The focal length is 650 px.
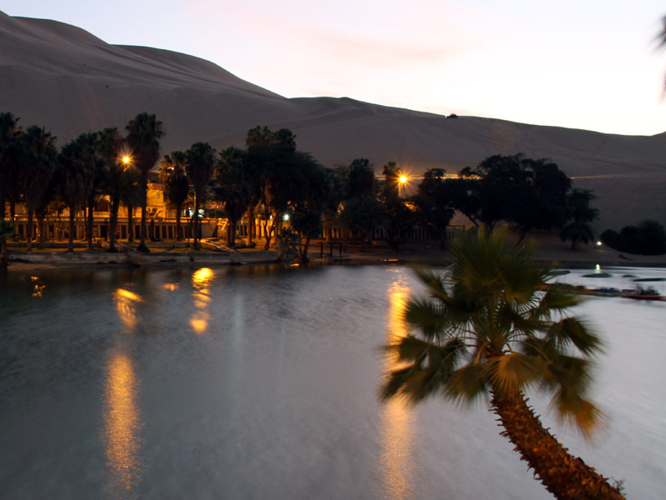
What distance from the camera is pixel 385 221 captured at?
76658 mm

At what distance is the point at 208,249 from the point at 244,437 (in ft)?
183

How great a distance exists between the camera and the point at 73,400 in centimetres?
1552

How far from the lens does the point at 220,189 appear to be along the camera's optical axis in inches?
2569

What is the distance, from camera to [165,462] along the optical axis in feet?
38.4

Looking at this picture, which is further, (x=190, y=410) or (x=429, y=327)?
(x=190, y=410)

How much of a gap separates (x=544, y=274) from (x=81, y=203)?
57.3 m

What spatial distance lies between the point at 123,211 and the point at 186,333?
5382 centimetres

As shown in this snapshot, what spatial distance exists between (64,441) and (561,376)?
9.68m

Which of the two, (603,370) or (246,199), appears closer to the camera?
(603,370)

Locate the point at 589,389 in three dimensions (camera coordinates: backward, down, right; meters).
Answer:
(-7.30, 1.56, 2.88)

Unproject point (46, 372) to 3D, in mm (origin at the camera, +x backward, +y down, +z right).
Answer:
(-18349, 3478, -8126)

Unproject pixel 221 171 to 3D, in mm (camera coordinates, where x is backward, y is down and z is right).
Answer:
(-67628, -8205, -11679)

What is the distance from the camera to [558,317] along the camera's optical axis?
2655cm

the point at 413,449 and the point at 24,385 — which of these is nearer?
the point at 413,449

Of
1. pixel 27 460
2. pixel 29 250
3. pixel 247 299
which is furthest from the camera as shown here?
pixel 29 250

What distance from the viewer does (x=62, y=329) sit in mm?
25788

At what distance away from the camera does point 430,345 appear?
7721 millimetres

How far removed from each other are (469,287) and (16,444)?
9581mm

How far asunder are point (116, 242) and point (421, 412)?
55140 mm

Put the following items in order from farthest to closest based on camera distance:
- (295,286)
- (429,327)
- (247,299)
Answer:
(295,286)
(247,299)
(429,327)

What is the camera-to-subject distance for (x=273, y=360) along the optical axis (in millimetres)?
20865

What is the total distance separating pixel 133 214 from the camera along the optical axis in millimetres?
76317
